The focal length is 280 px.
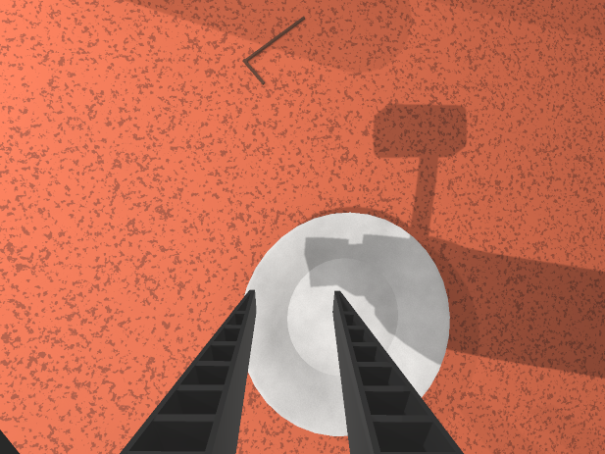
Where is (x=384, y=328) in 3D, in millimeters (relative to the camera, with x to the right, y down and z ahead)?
(71, 88, 241)

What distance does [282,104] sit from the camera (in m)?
0.240

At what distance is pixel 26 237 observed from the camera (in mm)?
200

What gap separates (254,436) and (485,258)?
0.850 ft

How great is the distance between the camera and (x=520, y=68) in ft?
0.944

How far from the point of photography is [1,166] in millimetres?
199

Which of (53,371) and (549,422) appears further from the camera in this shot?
(549,422)

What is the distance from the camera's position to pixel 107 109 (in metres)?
0.215

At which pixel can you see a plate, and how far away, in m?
(304, 316), 0.229 m

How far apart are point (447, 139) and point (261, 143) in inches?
7.00

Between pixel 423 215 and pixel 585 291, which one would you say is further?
pixel 585 291

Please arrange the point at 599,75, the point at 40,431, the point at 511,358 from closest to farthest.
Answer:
the point at 40,431, the point at 511,358, the point at 599,75

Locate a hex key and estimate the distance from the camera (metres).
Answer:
[266, 45], 0.238 metres

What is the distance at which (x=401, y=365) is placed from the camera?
0.236 m

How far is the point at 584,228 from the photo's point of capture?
0.291 metres

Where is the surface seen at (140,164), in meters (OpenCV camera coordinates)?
(-0.128, -0.050, 0.217)

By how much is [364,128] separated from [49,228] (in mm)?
266

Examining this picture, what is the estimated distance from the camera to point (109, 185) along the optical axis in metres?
0.212

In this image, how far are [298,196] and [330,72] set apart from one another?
118 millimetres
